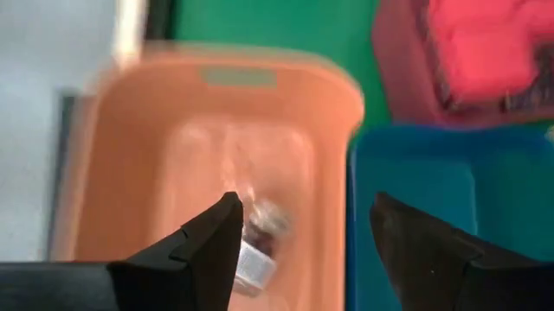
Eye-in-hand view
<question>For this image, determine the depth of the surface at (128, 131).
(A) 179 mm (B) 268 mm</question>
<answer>A</answer>
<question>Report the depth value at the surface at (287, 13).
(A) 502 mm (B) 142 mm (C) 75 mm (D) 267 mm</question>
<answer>D</answer>
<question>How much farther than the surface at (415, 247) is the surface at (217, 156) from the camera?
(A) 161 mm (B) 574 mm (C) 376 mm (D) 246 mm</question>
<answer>A</answer>
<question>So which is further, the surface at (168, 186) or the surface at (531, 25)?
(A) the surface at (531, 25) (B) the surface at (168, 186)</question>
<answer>B</answer>
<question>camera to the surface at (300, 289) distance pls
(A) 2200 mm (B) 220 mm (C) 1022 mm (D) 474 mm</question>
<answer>B</answer>
